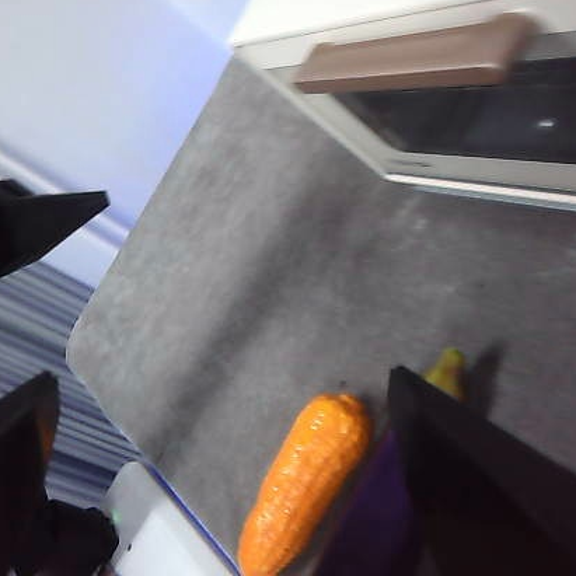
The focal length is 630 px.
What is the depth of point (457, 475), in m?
0.09
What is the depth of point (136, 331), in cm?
73.7
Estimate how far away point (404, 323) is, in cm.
45.2
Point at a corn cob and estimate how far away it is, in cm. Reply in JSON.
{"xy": [311, 477], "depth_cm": 40.4}
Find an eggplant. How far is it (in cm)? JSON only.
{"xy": [387, 506], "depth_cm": 34.9}
